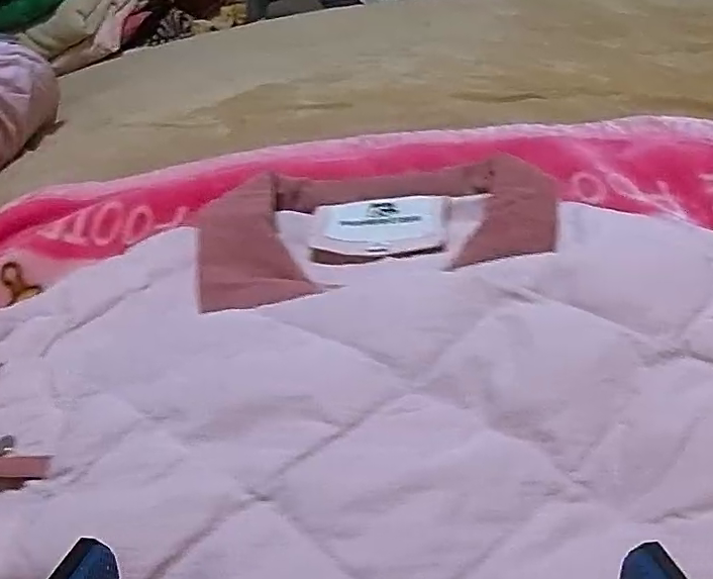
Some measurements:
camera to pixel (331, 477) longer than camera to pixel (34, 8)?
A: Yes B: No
B: No
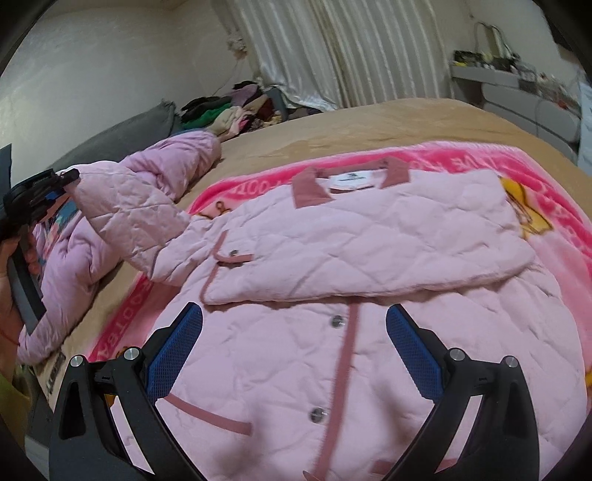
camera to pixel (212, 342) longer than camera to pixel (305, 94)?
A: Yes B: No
B: No
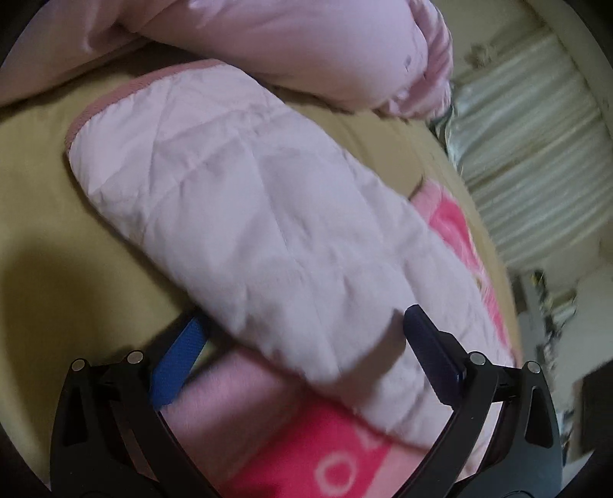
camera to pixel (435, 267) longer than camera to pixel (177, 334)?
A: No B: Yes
B: Yes
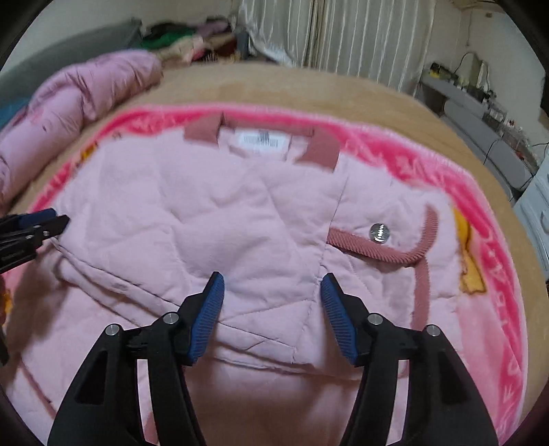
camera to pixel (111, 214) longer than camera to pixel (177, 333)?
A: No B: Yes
B: Yes
